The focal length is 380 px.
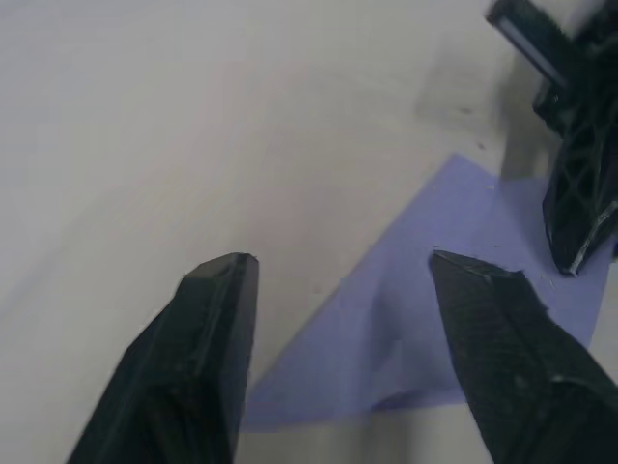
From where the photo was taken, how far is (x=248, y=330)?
0.276 feet

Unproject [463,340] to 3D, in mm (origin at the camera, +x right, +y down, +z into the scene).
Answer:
(32, 23, 79)

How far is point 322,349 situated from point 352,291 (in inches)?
0.85

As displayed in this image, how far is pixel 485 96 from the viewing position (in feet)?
0.585

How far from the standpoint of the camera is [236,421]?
70mm

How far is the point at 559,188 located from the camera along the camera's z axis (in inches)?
4.72

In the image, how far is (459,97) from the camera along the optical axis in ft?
0.584

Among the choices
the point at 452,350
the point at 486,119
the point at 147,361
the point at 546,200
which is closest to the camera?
the point at 147,361

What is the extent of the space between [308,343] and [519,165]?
0.379 ft

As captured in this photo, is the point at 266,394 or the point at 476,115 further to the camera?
the point at 476,115

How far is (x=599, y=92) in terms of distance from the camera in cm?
12.1

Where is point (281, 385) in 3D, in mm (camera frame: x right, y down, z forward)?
(-8, 44, 108)

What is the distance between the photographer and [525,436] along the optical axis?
59mm

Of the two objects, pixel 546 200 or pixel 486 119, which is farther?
pixel 486 119

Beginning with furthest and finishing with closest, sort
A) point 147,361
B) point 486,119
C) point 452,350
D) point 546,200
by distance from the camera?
point 486,119
point 546,200
point 452,350
point 147,361

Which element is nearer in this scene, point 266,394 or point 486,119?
point 266,394

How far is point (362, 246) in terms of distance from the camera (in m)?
0.135

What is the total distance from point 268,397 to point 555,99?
0.140 m

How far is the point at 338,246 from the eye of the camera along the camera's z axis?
134 millimetres

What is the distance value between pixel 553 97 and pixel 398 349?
0.106m

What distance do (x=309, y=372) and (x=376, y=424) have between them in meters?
0.023

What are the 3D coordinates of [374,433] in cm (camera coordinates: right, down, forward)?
(1.7, 5.5, 10.2)

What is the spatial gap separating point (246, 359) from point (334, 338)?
40 mm
